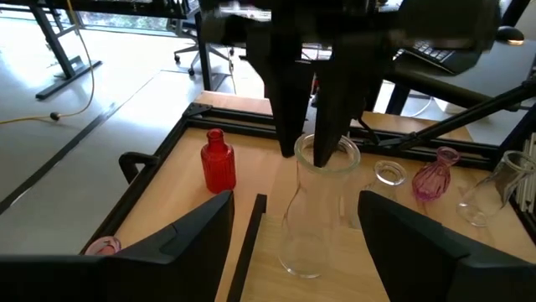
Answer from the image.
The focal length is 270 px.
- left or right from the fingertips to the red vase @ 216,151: left
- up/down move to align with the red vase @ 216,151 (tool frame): 10.3 cm down
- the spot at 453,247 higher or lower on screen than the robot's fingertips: lower
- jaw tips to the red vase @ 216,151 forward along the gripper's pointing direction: 35.3 cm
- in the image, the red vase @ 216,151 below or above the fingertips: above
